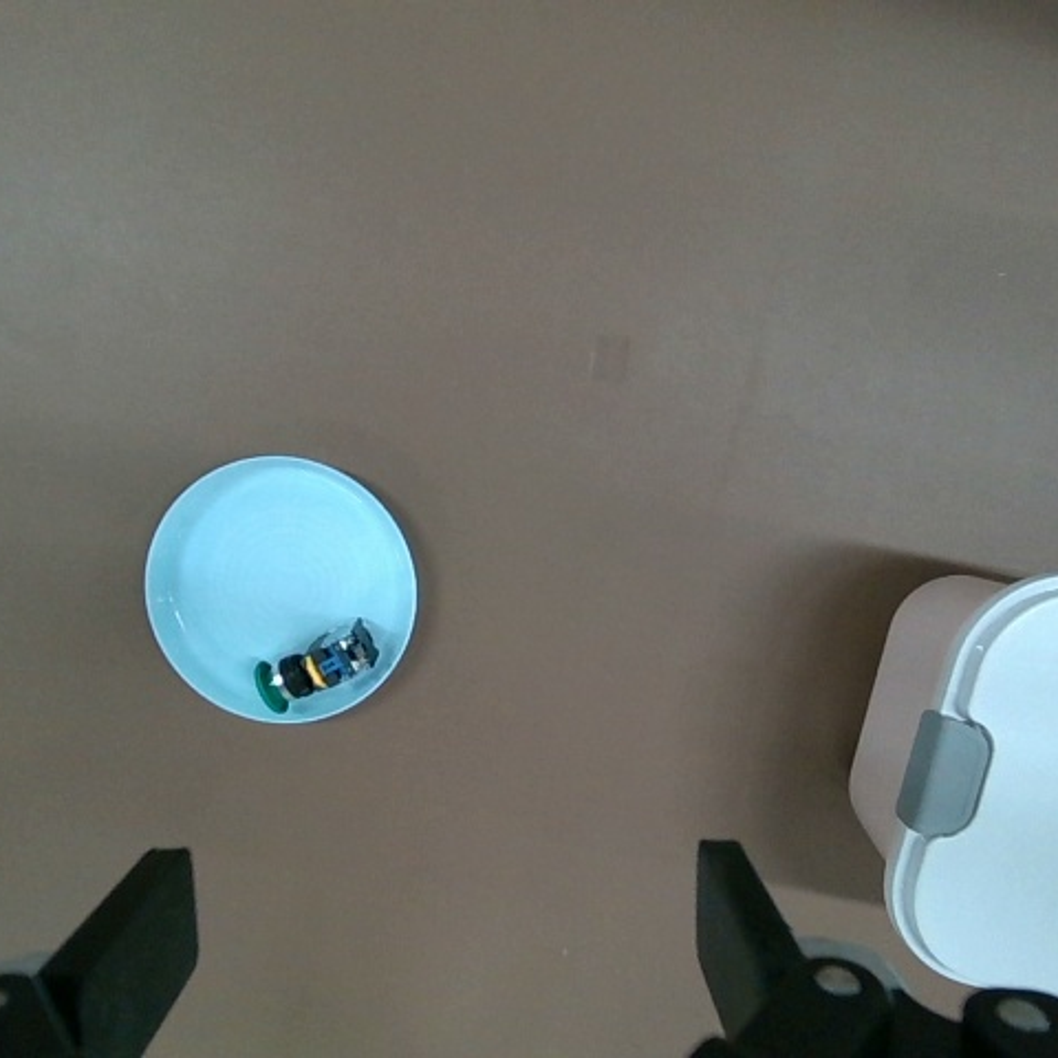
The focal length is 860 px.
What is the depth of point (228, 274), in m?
0.57
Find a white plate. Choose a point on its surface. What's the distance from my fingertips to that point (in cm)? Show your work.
Where the fingertips would meet: pixel (451, 861), depth ≈ 16.4 cm
White plate: pixel (274, 549), depth ≈ 59.4 cm
Forward = object depth - fingertip depth = 59.4 - 16.4 = 43.0 cm
Right of the fingertips ≈ -15.0 cm
Down from the fingertips ≈ -5.4 cm
Straight-line distance = √(forward² + right² + down²) = √(43.0² + (-15.0)² + (-5.4)²) = 45.9 cm
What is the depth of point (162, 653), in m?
0.61
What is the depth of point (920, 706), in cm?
47.6
